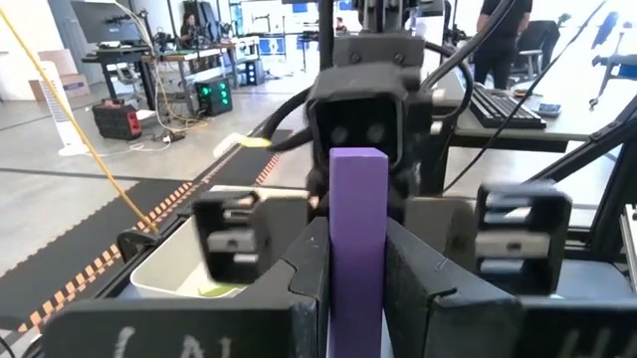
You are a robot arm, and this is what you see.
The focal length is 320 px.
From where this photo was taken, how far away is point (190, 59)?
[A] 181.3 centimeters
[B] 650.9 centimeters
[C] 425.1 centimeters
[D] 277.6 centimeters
C
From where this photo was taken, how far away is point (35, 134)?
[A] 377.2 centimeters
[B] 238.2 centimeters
A
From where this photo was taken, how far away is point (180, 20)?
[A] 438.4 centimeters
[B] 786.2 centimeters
A
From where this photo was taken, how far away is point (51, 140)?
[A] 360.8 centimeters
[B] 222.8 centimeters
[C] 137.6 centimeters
A
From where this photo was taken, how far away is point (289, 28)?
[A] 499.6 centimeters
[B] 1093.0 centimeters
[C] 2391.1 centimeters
A
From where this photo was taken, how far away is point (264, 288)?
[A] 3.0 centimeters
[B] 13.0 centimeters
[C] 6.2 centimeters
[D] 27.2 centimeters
C
